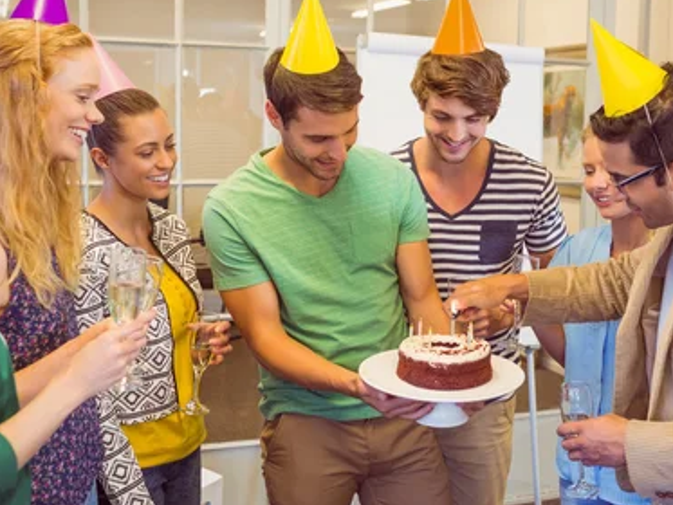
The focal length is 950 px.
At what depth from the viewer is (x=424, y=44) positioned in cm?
317

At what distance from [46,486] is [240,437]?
242 centimetres

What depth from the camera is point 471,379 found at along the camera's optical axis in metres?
1.92

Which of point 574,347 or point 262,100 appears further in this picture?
point 262,100

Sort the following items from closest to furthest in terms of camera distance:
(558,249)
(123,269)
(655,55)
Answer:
(123,269) → (558,249) → (655,55)

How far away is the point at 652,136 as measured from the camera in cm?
152

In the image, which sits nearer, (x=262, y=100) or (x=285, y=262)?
(x=285, y=262)

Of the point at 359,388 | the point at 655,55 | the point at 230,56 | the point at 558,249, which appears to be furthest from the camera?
the point at 655,55

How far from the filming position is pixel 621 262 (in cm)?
202

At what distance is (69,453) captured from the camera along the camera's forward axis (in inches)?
60.7

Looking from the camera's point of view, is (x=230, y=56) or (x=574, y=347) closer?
(x=574, y=347)

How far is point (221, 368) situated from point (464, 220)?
354 cm

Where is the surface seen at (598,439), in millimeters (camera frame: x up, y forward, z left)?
(-318, 1589, -444)

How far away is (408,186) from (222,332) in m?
0.51

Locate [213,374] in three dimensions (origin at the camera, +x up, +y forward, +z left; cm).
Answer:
(-68, 539, 68)

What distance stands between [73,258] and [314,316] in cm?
58

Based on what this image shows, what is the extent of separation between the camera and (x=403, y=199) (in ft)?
6.79

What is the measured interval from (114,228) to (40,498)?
2.29ft

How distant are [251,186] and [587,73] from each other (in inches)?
91.4

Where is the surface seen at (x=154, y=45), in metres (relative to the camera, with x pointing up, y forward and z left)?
(0.72, 3.42, 0.63)

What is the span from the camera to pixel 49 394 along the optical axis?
129cm

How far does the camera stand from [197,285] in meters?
2.12

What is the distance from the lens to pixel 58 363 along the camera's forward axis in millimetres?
1503
